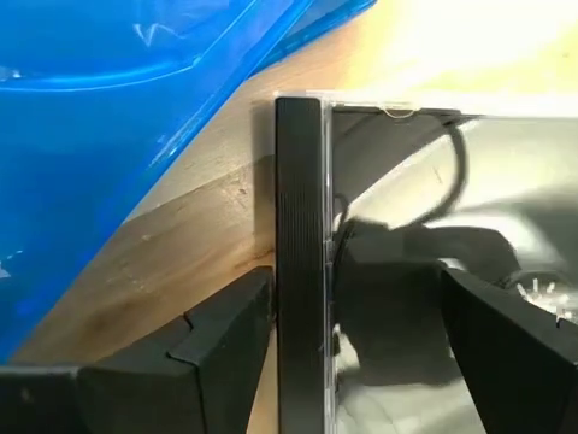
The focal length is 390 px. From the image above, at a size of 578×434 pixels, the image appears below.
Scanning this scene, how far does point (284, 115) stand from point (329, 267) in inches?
1.63

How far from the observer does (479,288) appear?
0.286 feet

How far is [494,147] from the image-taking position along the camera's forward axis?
0.340 feet

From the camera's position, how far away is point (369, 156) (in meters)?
0.10

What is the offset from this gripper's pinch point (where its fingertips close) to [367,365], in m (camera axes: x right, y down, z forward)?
(0.002, 0.023, 0.002)

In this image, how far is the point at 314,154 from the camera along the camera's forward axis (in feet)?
0.33

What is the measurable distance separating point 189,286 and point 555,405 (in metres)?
0.09

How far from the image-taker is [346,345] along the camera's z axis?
109 millimetres

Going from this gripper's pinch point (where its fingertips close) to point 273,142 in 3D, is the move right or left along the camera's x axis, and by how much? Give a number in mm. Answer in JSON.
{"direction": "left", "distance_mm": 25}

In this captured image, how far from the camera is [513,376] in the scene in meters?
0.07

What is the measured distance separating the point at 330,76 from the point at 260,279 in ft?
0.18

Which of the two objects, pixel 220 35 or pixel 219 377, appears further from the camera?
pixel 220 35

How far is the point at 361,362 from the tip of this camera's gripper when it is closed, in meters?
0.02

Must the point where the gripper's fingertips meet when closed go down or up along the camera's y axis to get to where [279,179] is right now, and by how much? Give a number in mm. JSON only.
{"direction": "up", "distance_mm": 30}

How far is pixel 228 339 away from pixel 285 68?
68 millimetres

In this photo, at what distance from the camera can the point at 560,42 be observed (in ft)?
0.34

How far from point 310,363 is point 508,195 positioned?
0.237 feet

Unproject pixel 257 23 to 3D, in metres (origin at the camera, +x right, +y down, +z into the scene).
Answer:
(-0.008, -0.048, 0.098)

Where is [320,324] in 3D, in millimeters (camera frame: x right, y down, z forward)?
(9, 29, 103)

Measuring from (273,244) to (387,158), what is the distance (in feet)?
0.13

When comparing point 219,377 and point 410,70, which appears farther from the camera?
point 410,70

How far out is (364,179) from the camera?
0.344 ft

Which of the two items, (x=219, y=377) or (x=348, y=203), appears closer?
(x=219, y=377)

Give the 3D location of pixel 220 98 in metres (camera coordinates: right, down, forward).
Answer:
(-0.017, -0.029, 0.099)

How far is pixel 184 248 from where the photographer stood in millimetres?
106
